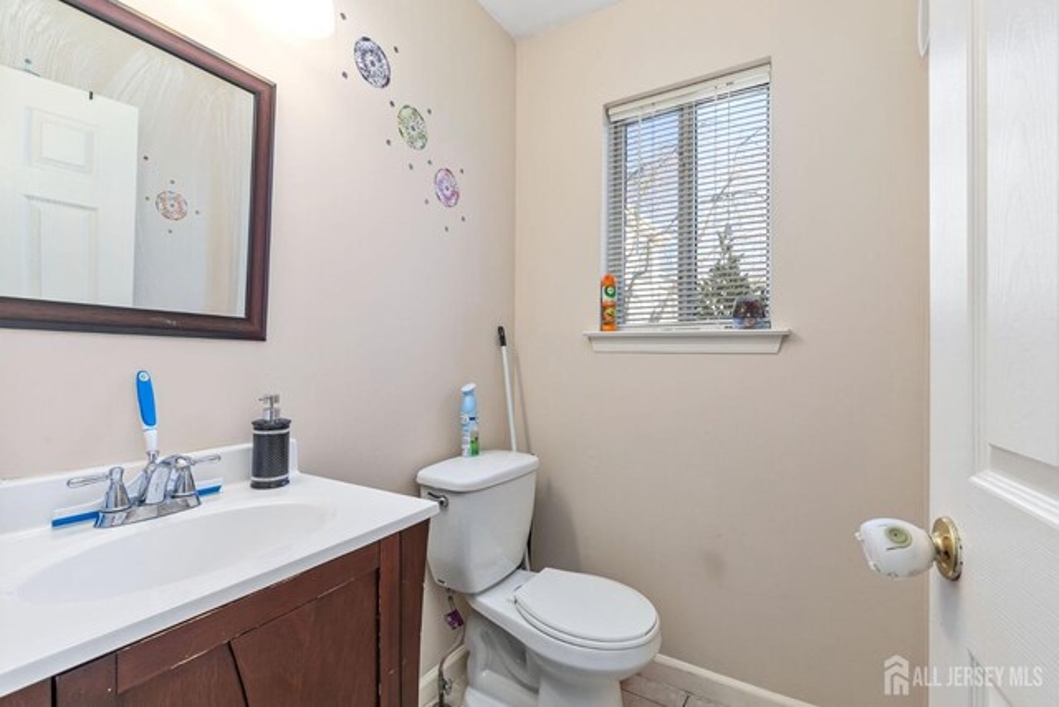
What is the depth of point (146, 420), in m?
0.860
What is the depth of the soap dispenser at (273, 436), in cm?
98.9
